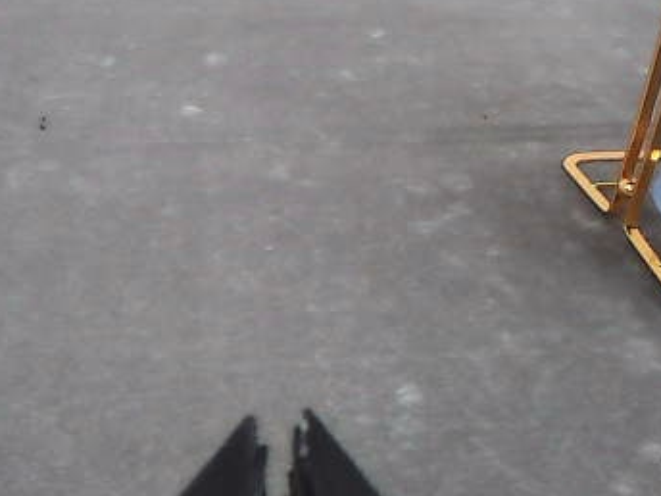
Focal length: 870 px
closer one (the spot at pixel (x=279, y=214), the spot at pixel (x=402, y=112)):
spot at pixel (x=279, y=214)
the spot at pixel (x=402, y=112) to the spot at pixel (x=391, y=35) dist (metres):
0.115
the spot at pixel (x=642, y=177) camera range (metres):
0.373
direct distance the spot at pixel (x=6, y=320)–the spot at pixel (x=642, y=177) (metres):
0.261
camera range to the spot at pixel (x=6, y=320) (metres):
0.314
farthest of the spot at pixel (x=604, y=458) and the spot at pixel (x=391, y=35):
spot at pixel (x=391, y=35)
the spot at pixel (x=73, y=212) distance from viewpoint (metres):
0.378
the spot at pixel (x=73, y=212)–the spot at pixel (x=604, y=458) distance (metres):
0.235
